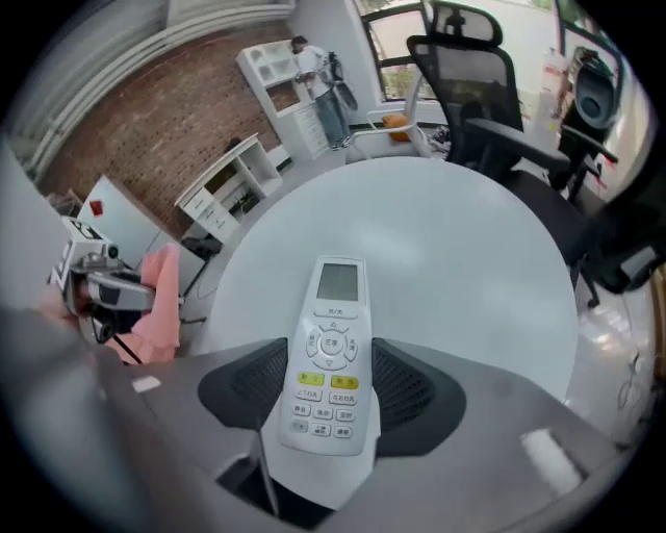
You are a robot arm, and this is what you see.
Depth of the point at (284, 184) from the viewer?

About 2010 mm

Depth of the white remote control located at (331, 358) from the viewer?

About 90 mm

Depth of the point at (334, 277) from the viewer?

About 122 mm

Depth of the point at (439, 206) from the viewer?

About 166 mm

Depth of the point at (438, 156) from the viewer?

About 1258 mm

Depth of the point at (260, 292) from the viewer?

About 196 mm

